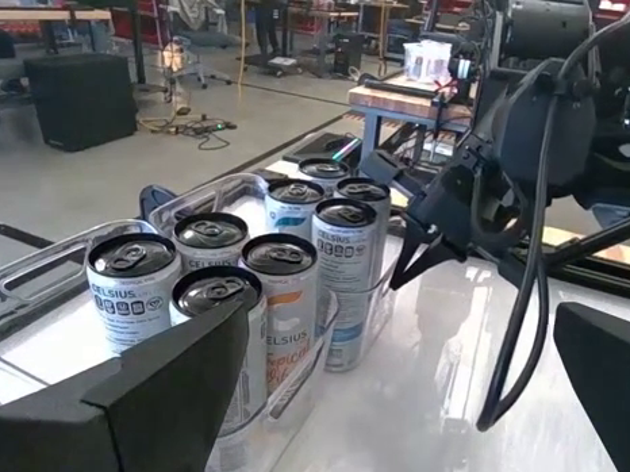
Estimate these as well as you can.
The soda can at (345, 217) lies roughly 26.5 centimeters from the fingertips.
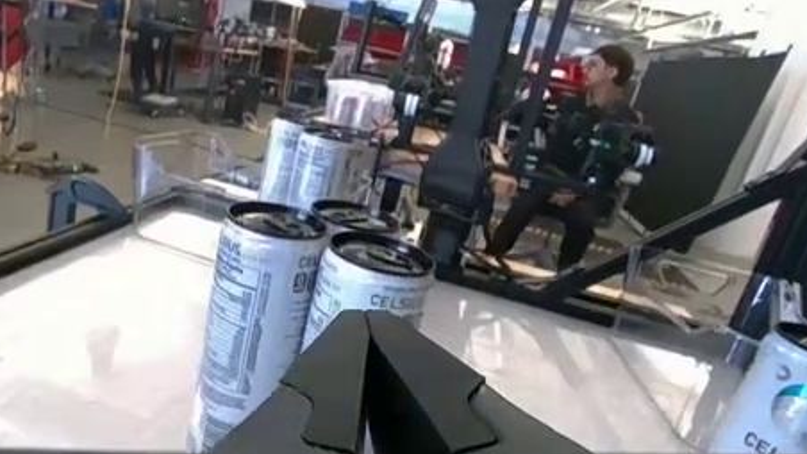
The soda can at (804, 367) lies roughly 29.3 centimeters from the fingertips.
